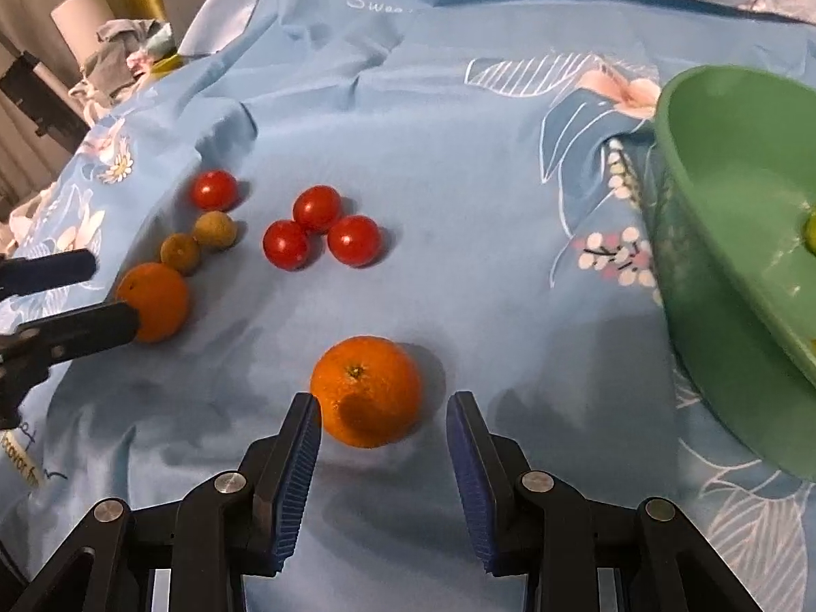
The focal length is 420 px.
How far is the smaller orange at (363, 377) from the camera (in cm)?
15.0
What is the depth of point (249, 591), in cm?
12.0
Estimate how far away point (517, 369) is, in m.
0.16
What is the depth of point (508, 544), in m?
0.07
